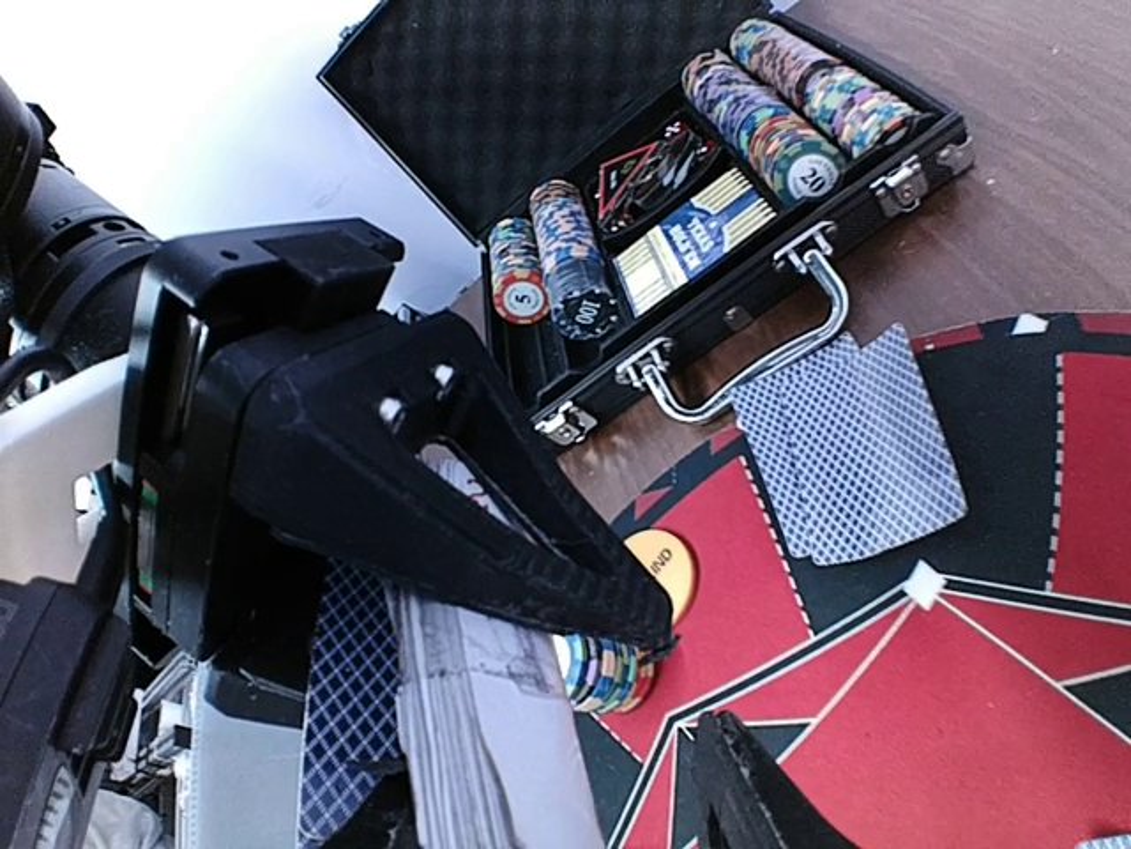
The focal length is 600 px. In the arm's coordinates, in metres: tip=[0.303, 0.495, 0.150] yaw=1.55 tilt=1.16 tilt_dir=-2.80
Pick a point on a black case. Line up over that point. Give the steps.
Black case: at (500, 98)
Where the gripper would land: (826, 746)
Offset right in the image ~ -0.095 m
Offset up in the image ~ 0.432 m
Image right, in the arm's axes = (cos(yaw), sin(yaw)) = (cos(1.55), sin(1.55)) = (0.021, 1.000)
Image up, in the arm's axes = (-sin(yaw), cos(yaw)) = (-1.000, 0.021)
Move = offset right * image right + offset up * image up = -0.095 * (0.021, 1.000) + 0.432 * (-1.000, 0.021) = (-0.434, -0.086) m
Goal = tip + move = (0.303, 0.495) + (-0.434, -0.086) = (-0.131, 0.409) m
Length of the move = sqrt((-0.434)**2 + (-0.086)**2) = 0.442 m
Lined up before moving (within 0.02 m)? 0.442 >= 0.02, so no
